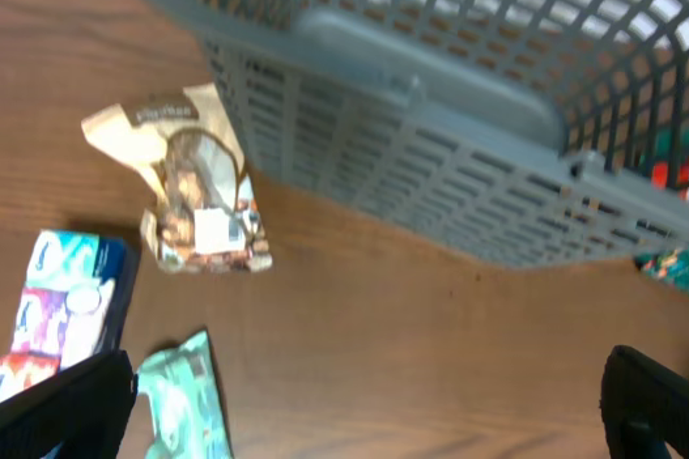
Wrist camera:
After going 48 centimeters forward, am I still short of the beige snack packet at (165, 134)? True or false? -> False
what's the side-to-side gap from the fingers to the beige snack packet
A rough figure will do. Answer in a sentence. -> To line the gripper up with the beige snack packet, it needs to move 17 centimeters left.
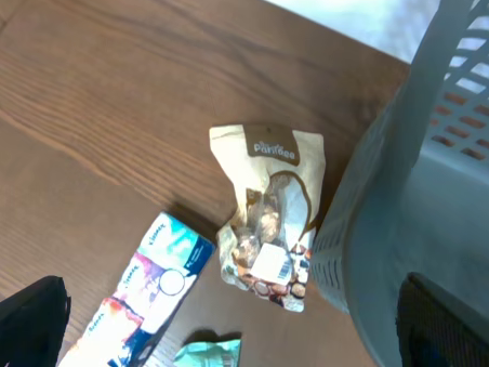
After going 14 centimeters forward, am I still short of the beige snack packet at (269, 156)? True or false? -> True
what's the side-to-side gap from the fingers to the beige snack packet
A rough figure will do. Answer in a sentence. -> To line the gripper up with the beige snack packet, it needs to move 8 centimeters right.
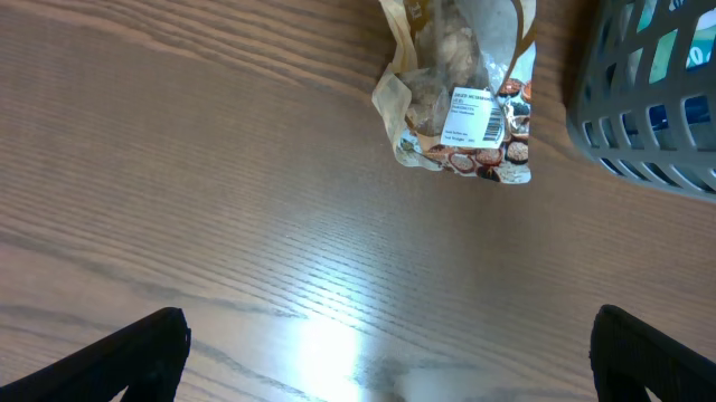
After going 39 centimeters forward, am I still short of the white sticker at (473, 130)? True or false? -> False
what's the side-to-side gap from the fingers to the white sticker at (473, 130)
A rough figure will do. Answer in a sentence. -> To line the gripper up with the white sticker at (473, 130), it needs to move 8 centimeters right.
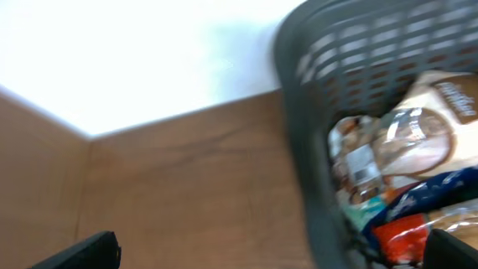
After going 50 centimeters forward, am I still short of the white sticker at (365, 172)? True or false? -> False
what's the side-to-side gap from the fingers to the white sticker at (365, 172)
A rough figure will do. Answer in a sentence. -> To line the gripper up with the white sticker at (365, 172), it needs to move 16 centimeters right.
